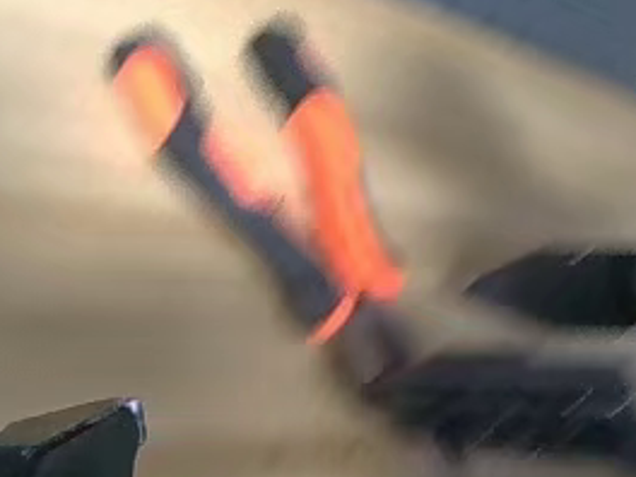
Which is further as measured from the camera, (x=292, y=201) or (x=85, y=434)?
(x=292, y=201)

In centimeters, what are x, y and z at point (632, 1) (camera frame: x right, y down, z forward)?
(14.0, -10.5, 42.7)

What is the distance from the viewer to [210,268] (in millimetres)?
258

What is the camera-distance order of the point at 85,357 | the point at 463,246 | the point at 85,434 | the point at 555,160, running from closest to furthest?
the point at 85,434, the point at 85,357, the point at 463,246, the point at 555,160

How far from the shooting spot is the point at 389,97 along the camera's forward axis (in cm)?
35.3

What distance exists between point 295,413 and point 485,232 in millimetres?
129

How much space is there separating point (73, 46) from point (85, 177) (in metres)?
0.040

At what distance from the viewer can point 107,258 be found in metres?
0.240

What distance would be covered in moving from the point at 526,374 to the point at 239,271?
0.276ft

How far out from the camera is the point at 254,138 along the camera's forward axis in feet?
0.967

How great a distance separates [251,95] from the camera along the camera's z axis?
0.304 metres

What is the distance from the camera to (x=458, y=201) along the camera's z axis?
34.9 centimetres

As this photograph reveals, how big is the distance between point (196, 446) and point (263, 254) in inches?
2.41

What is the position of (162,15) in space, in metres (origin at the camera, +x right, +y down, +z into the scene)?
(-0.046, -0.065, 0.294)

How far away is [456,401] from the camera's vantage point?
0.240 meters

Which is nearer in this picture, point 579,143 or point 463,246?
point 463,246

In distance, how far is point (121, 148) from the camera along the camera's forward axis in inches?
10.23

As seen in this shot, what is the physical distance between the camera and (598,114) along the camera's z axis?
18.27 inches

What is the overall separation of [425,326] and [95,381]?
118 millimetres

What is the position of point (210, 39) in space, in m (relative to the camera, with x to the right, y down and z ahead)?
(-0.032, -0.060, 0.304)

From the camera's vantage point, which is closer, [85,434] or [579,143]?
[85,434]

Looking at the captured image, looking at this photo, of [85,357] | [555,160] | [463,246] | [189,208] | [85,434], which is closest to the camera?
[85,434]
